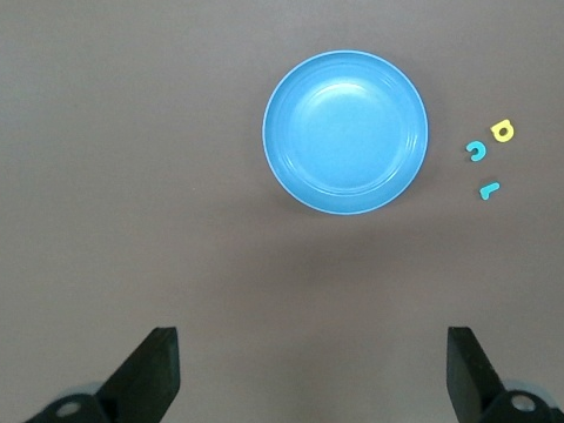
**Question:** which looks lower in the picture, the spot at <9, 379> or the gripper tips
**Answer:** the spot at <9, 379>

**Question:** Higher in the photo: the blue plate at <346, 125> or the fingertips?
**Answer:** the blue plate at <346, 125>

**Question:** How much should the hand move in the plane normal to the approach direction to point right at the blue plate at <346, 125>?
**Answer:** 1.3 cm to the right / 7.6 cm up

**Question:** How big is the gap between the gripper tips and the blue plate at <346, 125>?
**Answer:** 41.4 cm

